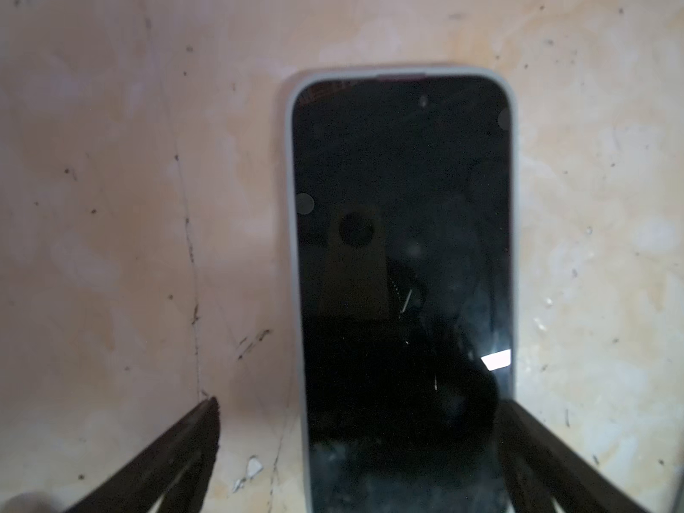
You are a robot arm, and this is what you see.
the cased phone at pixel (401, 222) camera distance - 0.101 m
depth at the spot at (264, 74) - 0.101 m
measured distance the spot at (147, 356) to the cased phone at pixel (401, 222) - 0.103 m
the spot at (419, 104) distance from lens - 0.098 m
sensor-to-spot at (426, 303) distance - 0.103 m
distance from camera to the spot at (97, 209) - 0.107 m
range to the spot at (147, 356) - 0.110 m
